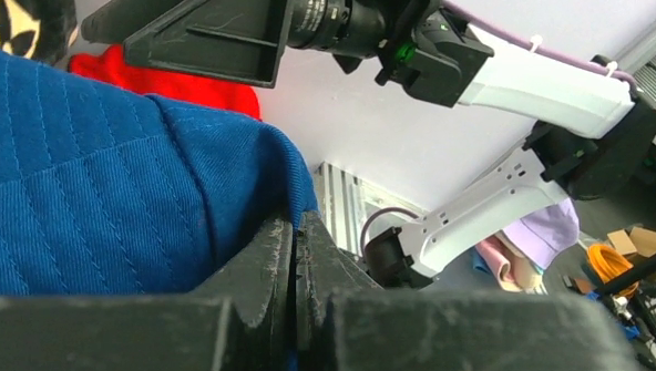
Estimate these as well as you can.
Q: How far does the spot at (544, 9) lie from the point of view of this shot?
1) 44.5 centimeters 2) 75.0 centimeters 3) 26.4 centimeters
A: 2) 75.0 centimeters
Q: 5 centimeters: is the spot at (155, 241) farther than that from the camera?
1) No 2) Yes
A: 2) Yes
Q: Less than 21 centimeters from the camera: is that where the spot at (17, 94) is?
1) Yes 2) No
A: 1) Yes
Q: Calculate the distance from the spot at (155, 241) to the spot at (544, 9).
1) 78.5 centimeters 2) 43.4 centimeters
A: 1) 78.5 centimeters
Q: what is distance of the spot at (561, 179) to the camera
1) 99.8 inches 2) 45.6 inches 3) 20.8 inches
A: 3) 20.8 inches
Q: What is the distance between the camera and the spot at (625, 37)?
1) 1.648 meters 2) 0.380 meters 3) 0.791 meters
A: 3) 0.791 meters
